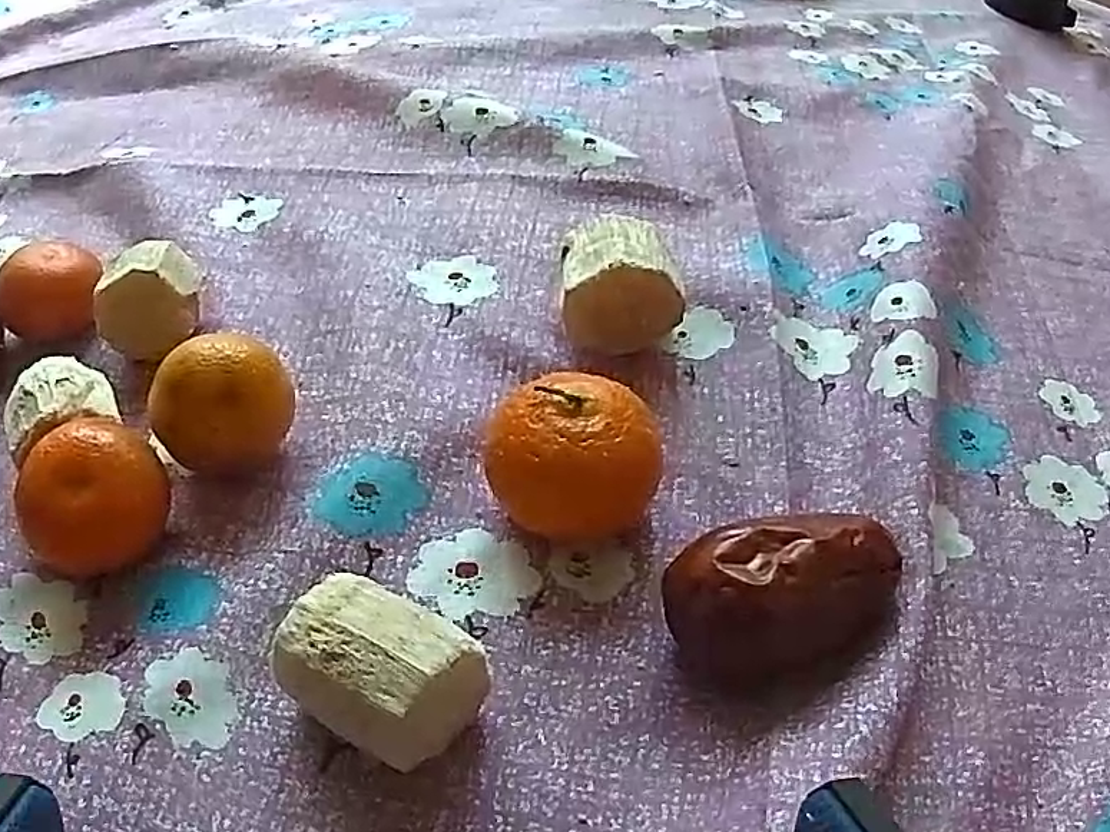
**Distance from camera: which is greater, the pale sugarcane chunk at (x=367, y=660) or the mandarin at (x=573, y=447)?**
mandarin

**I'm about to grab the mandarin at (x=573, y=447). How wide is it in mm? Digits only.**
36

**Estimate the pale sugarcane chunk at (x=367, y=660)'s real width, not how big it looks in the image. In mm, please. Digits only.**
37

**For the log: distance between the pale sugarcane chunk at (x=367, y=660) and the mandarin at (x=573, y=447) in mm? Digits only.**
59

